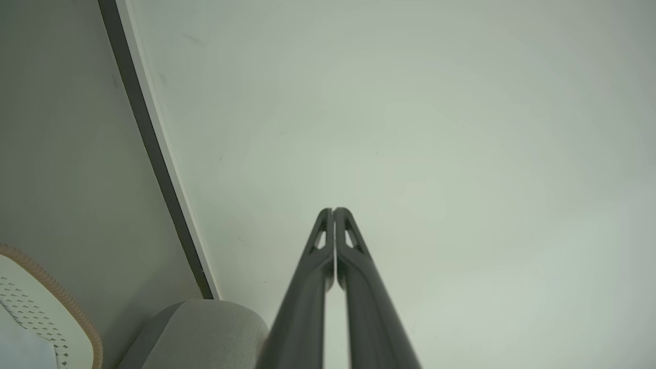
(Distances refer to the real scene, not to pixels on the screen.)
| the point at column 579, row 199 to the point at column 397, row 69 dist | 63.8cm. |
| farther target (the point at column 104, row 121, the point at column 579, row 199) | The point at column 579, row 199. |
| sensor-to-point at column 415, row 130 distance | 60.5cm. |
| the point at column 172, row 252 depth estimate | 76.7cm. |
| depth at the point at column 397, row 69 | 53.9cm. |
